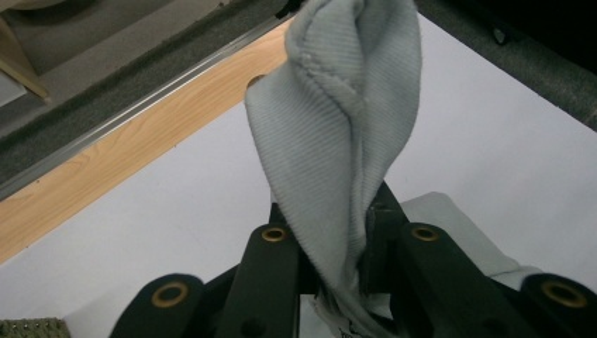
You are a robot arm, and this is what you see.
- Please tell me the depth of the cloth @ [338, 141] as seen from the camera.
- about 7.2 cm
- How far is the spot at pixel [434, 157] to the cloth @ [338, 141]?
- about 32.4 cm
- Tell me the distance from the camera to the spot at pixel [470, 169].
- about 35.0 cm
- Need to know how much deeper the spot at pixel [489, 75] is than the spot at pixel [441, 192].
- about 6.3 cm
